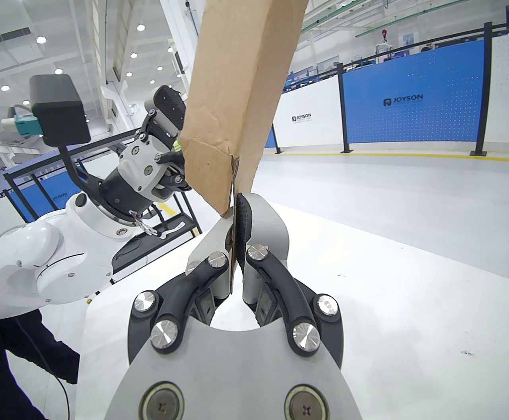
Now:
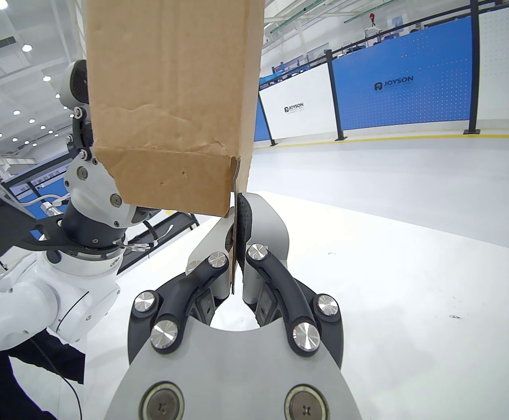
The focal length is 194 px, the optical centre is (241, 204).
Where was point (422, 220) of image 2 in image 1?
[425, 240]
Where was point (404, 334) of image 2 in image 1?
[413, 366]
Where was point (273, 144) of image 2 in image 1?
[279, 152]
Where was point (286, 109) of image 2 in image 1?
[294, 118]
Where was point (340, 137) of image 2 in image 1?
[346, 150]
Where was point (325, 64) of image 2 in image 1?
[335, 77]
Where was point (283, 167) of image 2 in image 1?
[287, 175]
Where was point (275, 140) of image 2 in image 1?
[280, 148]
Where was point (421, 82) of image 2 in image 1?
[430, 101]
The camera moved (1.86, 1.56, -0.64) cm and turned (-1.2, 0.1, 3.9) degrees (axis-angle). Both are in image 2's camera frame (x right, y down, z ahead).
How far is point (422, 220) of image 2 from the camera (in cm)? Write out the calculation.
Match in image 1: (425, 240)
Lens distortion: too large to triangulate
Estimated depth ~ 111.0 cm
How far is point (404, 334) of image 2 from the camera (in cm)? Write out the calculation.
Match in image 1: (413, 366)
Lens distortion: too large to triangulate
Estimated depth ~ 20.5 cm
